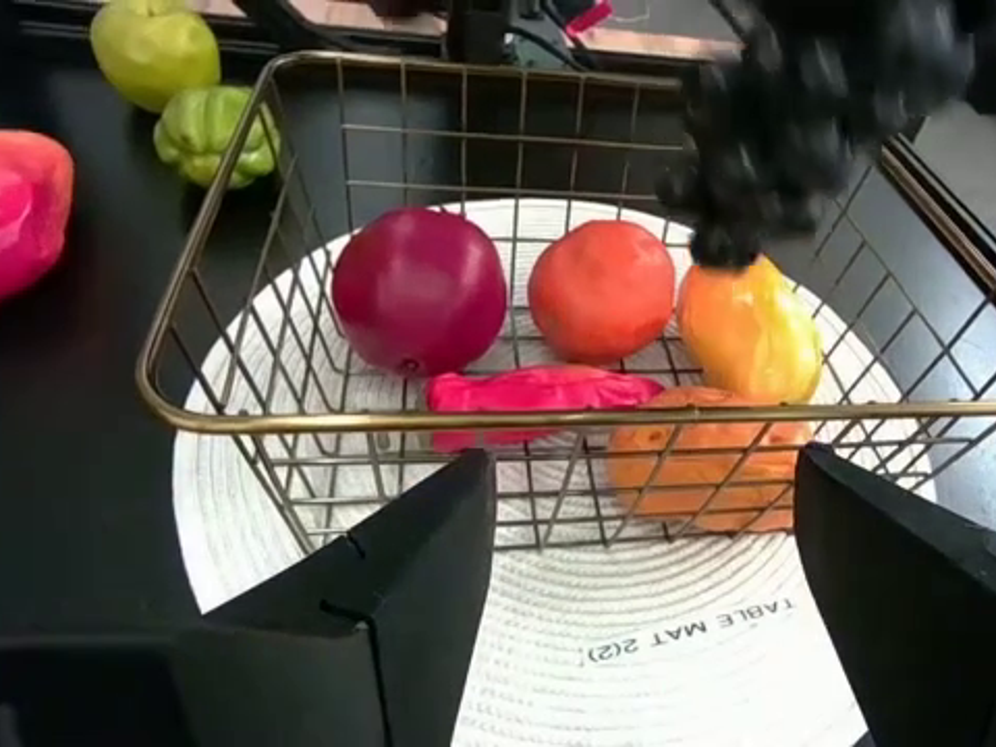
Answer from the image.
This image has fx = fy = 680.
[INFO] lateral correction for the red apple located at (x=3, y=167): left
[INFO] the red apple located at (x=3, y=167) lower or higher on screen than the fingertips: higher
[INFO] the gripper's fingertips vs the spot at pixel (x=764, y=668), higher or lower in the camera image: higher
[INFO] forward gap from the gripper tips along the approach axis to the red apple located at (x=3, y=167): 24.4 centimetres
